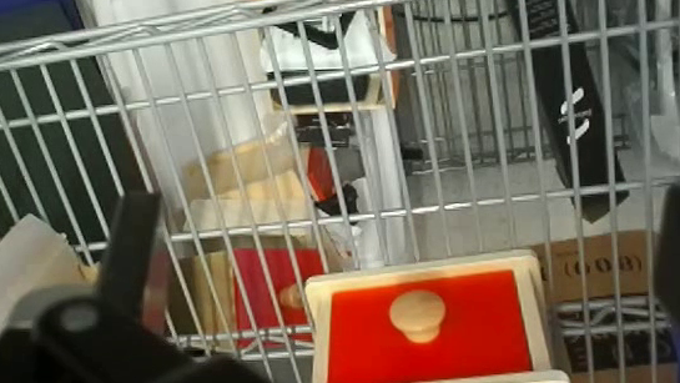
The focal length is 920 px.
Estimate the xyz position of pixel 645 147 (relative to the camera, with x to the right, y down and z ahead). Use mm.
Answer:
(324, -49, 1014)

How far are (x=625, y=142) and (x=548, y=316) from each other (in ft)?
1.954

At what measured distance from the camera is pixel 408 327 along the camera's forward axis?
0.555 metres

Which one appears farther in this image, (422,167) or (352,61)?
(422,167)

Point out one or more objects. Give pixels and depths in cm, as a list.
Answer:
- chest [427,328]: 55.2 cm

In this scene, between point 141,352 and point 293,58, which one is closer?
point 141,352

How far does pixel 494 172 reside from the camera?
128.5 cm

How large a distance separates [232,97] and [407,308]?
1.738 feet

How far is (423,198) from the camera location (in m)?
1.258

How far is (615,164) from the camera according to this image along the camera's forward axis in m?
1.087

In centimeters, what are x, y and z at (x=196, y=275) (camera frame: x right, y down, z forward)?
(-14.6, 8.4, 92.6)

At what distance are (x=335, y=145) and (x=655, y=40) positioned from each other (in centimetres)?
37.3

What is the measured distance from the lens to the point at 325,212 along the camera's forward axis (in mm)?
1016

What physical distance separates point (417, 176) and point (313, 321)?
0.650m

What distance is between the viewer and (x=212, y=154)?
108.4 cm

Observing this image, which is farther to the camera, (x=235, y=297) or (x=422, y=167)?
(x=422, y=167)

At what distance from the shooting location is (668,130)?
1.071 metres

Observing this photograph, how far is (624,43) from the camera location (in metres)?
1.084
